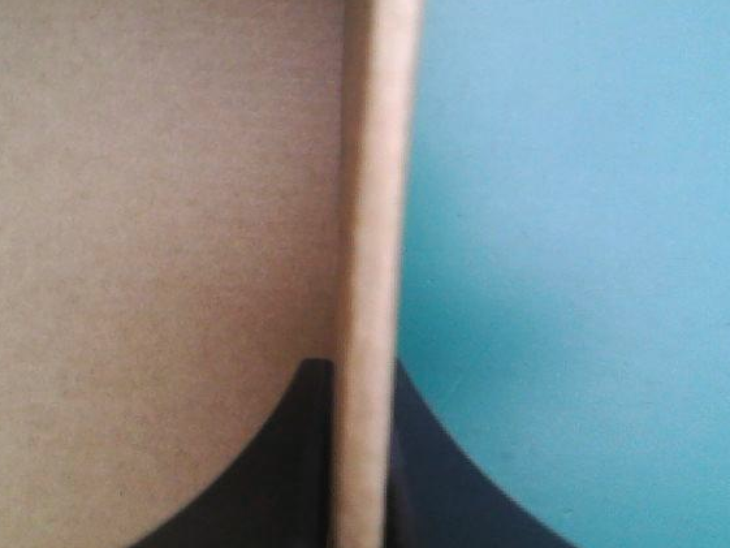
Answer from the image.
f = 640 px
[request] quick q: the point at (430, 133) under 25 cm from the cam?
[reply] yes
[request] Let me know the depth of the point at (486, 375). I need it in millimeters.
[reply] 155 mm
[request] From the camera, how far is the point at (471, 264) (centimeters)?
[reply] 15.1 cm
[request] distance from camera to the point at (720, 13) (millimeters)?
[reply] 140 mm
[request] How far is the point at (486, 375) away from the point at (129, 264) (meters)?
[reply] 0.085 m
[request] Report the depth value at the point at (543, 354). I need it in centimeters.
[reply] 15.4 cm
